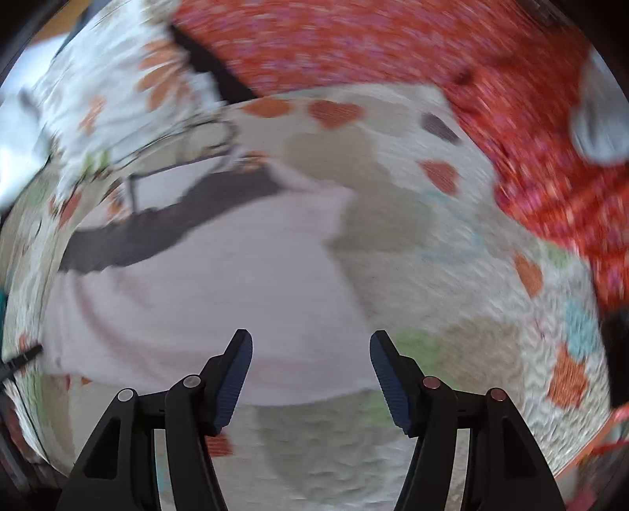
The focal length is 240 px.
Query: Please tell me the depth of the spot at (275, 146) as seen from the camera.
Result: 11.2 in.
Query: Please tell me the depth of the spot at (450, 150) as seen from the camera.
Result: 10.9 in.
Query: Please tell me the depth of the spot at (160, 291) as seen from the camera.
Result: 8.0 in.
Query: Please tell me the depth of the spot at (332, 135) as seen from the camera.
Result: 11.3 in.
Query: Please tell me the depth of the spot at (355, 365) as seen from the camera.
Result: 7.1 in.
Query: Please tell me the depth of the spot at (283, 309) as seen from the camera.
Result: 7.5 in.
